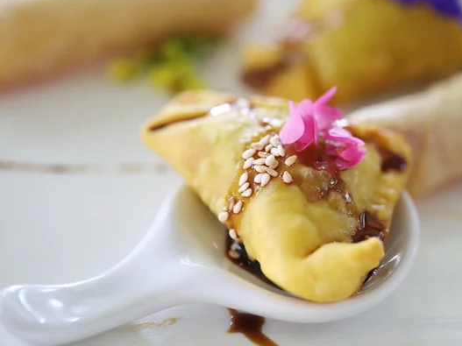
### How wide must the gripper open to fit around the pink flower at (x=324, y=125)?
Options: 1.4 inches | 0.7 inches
0.7 inches

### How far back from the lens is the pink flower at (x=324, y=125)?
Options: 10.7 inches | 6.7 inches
6.7 inches

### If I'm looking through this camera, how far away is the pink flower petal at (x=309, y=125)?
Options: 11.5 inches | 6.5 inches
6.5 inches

